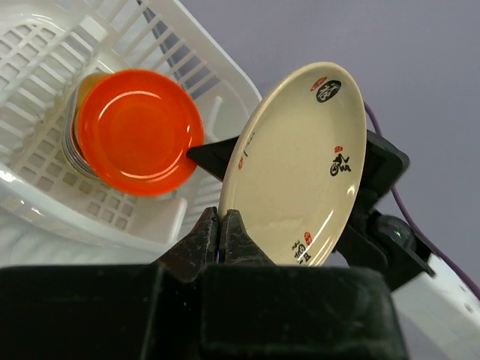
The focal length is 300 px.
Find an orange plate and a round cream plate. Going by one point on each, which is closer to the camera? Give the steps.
Orange plate: pixel (139, 132), depth ~ 37.2 cm
Round cream plate: pixel (300, 165), depth ~ 20.3 cm
Compare the depths: 20.3 < 37.2
Closer to the camera: round cream plate
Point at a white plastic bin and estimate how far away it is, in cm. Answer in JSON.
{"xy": [45, 45], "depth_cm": 39.9}
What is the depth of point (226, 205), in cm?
13.9
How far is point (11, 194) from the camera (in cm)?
21.0
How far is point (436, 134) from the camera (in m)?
0.448
